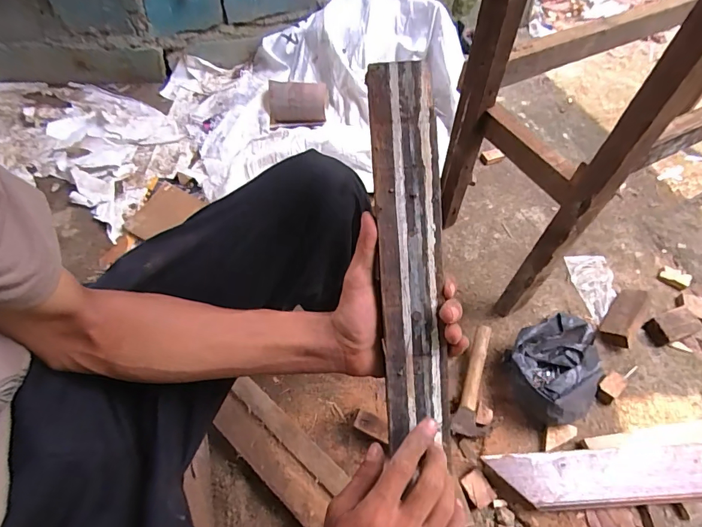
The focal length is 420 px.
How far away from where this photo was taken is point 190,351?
38.9cm

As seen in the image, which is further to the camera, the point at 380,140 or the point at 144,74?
the point at 144,74

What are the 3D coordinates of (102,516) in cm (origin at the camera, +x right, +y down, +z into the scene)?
(-22.7, 23.0, 38.7)

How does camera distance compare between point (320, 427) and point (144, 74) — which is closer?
point (320, 427)

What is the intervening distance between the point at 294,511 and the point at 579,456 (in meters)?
0.504

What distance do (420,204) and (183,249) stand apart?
27.0 cm

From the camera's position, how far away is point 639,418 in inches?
32.39

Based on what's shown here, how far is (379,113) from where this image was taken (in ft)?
1.187

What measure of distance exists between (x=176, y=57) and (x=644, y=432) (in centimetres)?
160.0

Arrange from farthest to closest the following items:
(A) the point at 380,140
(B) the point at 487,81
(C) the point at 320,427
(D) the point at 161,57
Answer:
(D) the point at 161,57 → (C) the point at 320,427 → (B) the point at 487,81 → (A) the point at 380,140

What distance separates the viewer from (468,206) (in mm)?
1153

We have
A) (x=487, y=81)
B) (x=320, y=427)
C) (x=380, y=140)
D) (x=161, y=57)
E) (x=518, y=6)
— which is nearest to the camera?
(x=380, y=140)

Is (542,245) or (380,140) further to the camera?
(542,245)

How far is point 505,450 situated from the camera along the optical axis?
2.589 feet

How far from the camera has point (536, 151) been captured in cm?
74.1

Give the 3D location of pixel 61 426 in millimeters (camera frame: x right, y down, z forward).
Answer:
(-249, 140, 364)

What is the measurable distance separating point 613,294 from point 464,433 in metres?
0.510

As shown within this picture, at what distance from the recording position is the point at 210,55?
1.411m

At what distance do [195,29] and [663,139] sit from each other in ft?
4.327

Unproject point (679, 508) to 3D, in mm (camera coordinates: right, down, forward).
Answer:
(572, 426, 739)

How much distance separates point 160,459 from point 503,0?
29.34 inches

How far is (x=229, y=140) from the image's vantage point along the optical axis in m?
1.268

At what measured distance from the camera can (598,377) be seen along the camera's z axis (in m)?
0.827
